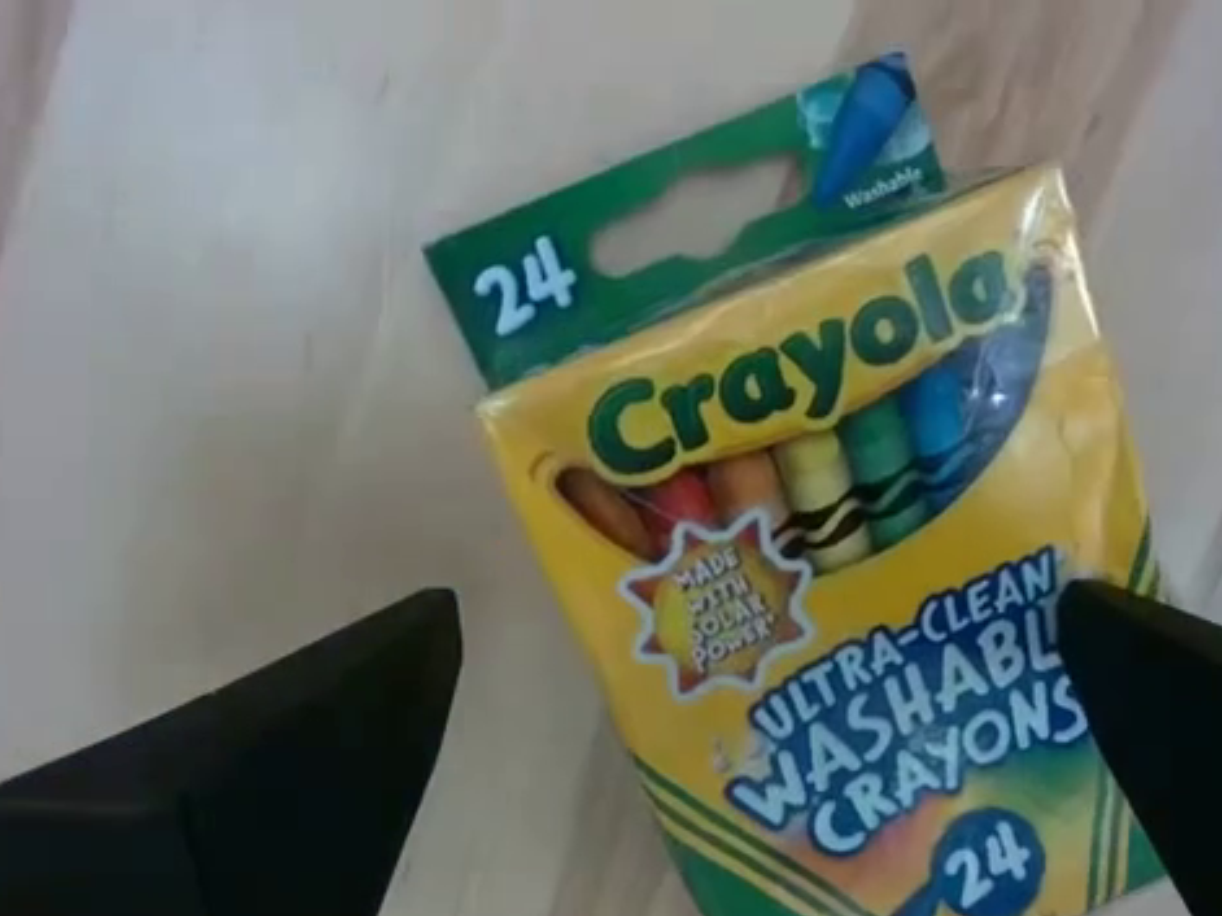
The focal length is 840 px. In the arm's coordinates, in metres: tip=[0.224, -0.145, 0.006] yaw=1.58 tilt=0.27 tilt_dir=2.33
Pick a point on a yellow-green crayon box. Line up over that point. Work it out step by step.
Yellow-green crayon box: pixel (828, 543)
Going straight down, the gripper lands at: (757, 622)
Gap right in the picture: about 0.003 m
Gap up in the picture: about 0.014 m
Picture right, in the arm's axes = (cos(yaw), sin(yaw)) = (cos(1.58), sin(1.58)) = (-0.009, 1.000)
Picture up, in the arm's axes = (-sin(yaw), cos(yaw)) = (-1.000, -0.009)
Move = gap right * picture right + gap up * picture up = 0.003 * (-0.009, 1.000) + 0.014 * (-1.000, -0.009) = (-0.014, 0.003) m
New position = tip + move = (0.224, -0.145) + (-0.014, 0.003) = (0.210, -0.142) m
Distance to move = sqrt((-0.014)^2 + 0.003^2) = 0.014 m
Lined up to begin with (within 0.02 m)? 0.014 < 0.02, so yes
